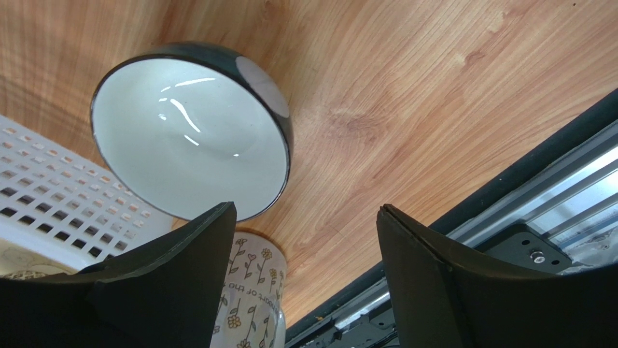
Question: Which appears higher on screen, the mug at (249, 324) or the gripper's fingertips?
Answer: the gripper's fingertips

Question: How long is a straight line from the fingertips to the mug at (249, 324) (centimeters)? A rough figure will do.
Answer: approx. 14 cm

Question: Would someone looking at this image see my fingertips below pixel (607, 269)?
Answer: no

